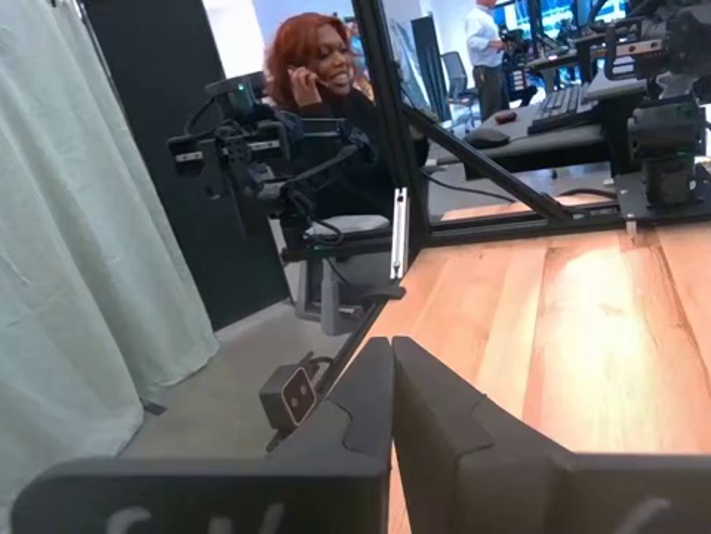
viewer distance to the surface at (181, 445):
2.0 m.
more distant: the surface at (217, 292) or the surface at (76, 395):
The surface at (217, 292).
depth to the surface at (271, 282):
3.1 m.
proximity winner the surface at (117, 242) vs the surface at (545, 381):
The surface at (545, 381).
